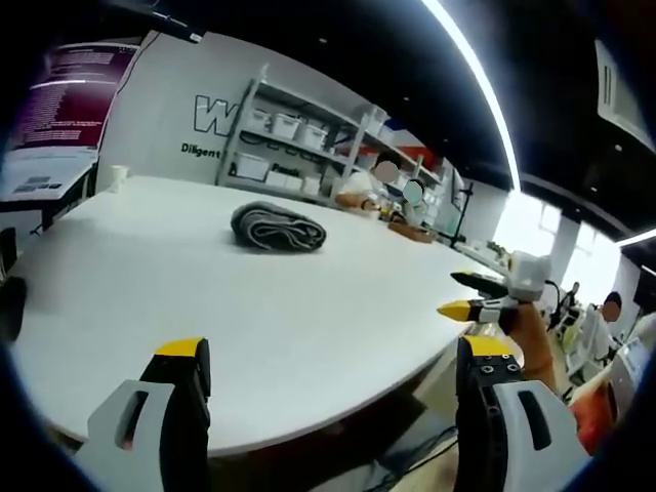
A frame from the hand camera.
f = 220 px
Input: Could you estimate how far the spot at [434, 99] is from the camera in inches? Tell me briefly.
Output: Looks like 102.9 inches.
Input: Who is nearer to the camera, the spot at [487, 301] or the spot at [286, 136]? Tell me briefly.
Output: Pretty sure it's the spot at [487, 301].
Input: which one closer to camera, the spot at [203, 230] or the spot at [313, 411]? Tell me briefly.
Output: It looks like the spot at [313, 411] is nearer.
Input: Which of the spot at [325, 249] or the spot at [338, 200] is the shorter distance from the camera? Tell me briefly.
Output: The spot at [325, 249], by the look of it.
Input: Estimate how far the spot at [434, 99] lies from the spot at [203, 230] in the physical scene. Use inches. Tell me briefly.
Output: Looks like 145.6 inches.
